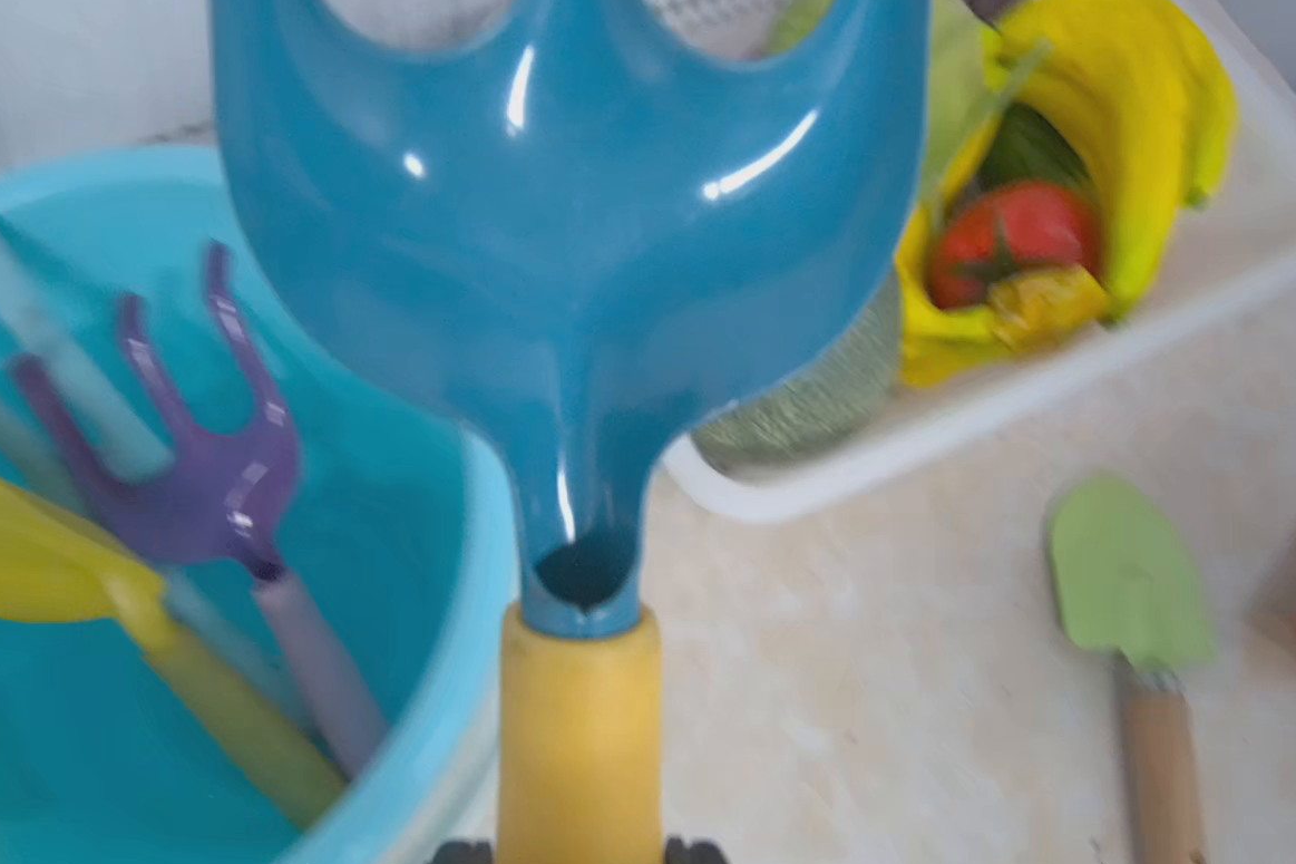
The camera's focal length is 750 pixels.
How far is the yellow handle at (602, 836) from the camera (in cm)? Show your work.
Actual size ≈ 1.8 cm
Opposite edges: (497, 836), (662, 836)
Size in the image = 662 - 497 = 165 px
Distance from the camera = focal length · actual size / size in the image = 750 · 1.8 / 165 = 8.2 cm
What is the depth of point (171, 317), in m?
0.26
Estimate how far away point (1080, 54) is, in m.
0.35
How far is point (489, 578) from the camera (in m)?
0.19
